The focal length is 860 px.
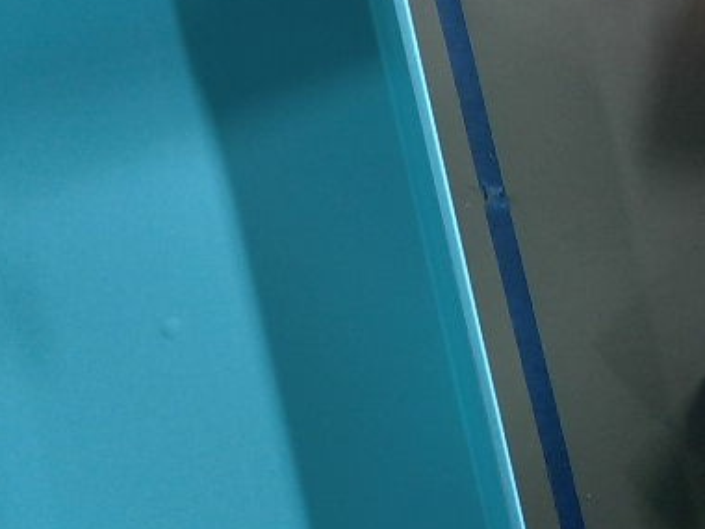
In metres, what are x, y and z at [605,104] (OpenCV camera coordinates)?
(0.105, -0.066, 0.349)

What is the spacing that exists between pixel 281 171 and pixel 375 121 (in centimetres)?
4.5

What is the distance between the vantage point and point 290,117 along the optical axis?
0.359 m

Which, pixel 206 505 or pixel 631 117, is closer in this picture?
pixel 631 117

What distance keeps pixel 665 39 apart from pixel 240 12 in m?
0.176

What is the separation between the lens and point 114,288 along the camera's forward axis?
37.0cm

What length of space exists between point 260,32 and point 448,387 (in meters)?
0.167

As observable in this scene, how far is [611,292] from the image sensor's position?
0.353 m

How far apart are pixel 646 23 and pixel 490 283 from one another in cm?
12.5

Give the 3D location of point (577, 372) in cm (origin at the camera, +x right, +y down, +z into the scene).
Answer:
(9.4, 4.5, 35.7)

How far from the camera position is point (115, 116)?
365 millimetres

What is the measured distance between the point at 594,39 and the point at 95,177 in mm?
215

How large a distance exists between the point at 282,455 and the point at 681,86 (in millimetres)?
227

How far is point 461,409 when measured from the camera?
360 mm

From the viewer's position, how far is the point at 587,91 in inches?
13.73

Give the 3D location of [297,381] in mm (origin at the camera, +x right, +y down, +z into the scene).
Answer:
(-23, 49, 366)

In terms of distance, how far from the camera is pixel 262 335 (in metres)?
0.366

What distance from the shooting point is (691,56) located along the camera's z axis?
1.129 ft

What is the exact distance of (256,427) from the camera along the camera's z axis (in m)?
0.369
